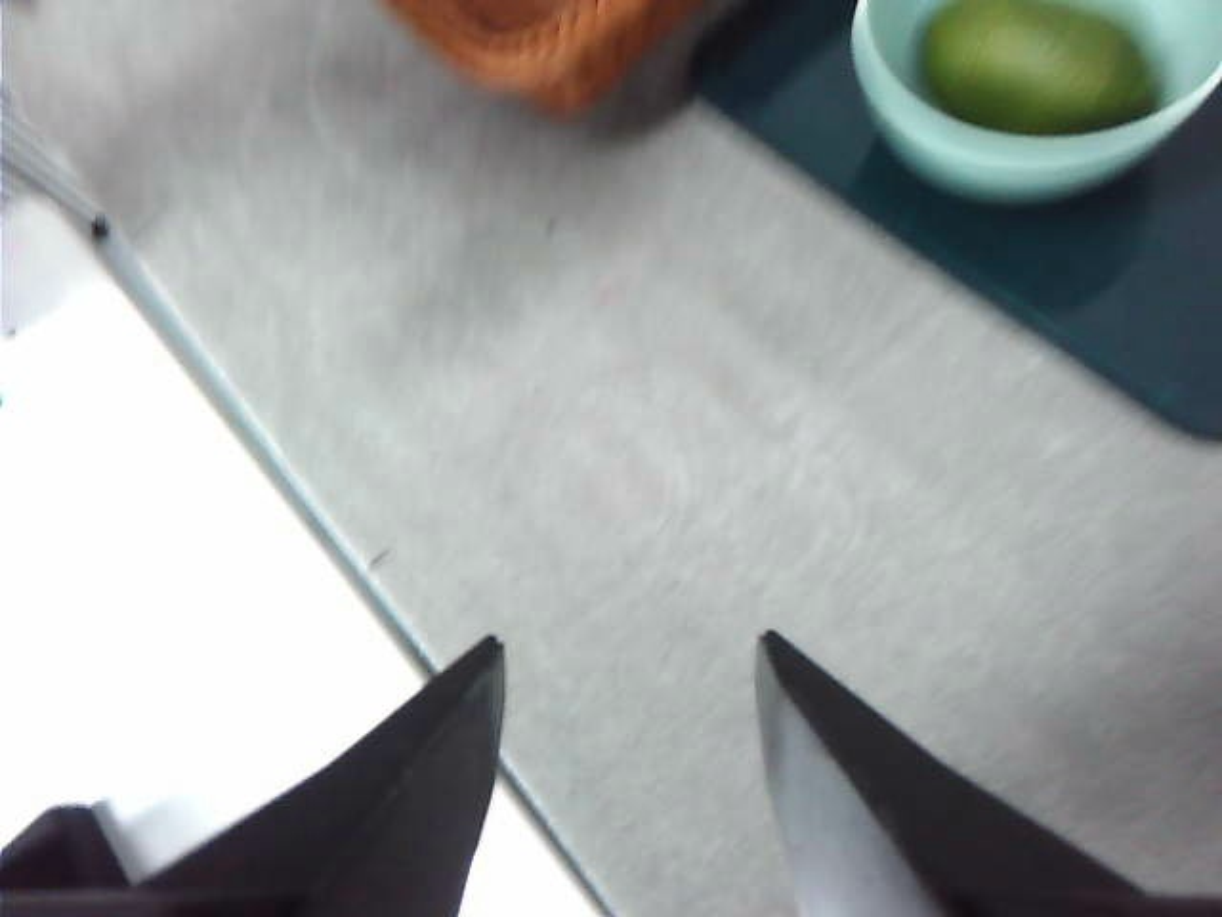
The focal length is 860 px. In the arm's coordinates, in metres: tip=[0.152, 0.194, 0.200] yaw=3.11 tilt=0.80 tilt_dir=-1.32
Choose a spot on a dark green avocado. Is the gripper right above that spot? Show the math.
Dark green avocado: pixel (1035, 63)
Where the gripper would land: (774, 748)
Error right in the image ≈ 0.103 m
Error up in the image ≈ 0.212 m
Image right, in the arm's axes = (cos(yaw), sin(yaw)) = (cos(3.11), sin(3.11)) = (-1.000, 0.032)
Image up, in the arm's axes = (-sin(yaw), cos(yaw)) = (-0.032, -1.000)
Move = error right · image right + error up · image up = 0.103 · (-1.000, 0.032) + 0.212 · (-0.032, -1.000) = (-0.110, -0.209) m
Target = tip + move = (0.152, 0.194) + (-0.110, -0.209) = (0.042, -0.015) m
Distance to move = √((-0.110)² + (-0.209)²) = 0.236 m
Lined up (within 0.02 m)? 0.236 ≥ 0.02, so no
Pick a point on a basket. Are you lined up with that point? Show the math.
Basket: pixel (545, 39)
Where the gripper would land: (774, 748)
Error right in the image ≈ -0.064 m
Error up in the image ≈ 0.247 m
Image right, in the arm's axes = (cos(yaw), sin(yaw)) = (cos(3.11), sin(3.11)) = (-1.000, 0.032)
Image up, in the arm's axes = (-sin(yaw), cos(yaw)) = (-0.032, -1.000)
Move = error right · image right + error up · image up = -0.064 · (-1.000, 0.032) + 0.247 · (-0.032, -1.000) = (0.056, -0.249) m
Target = tip + move = (0.152, 0.194) + (0.056, -0.249) = (0.208, -0.055) m
Distance to move = √(0.056² + (-0.249)²) = 0.255 m
Lined up (within 0.02 m)? 0.255 ≥ 0.02, so no
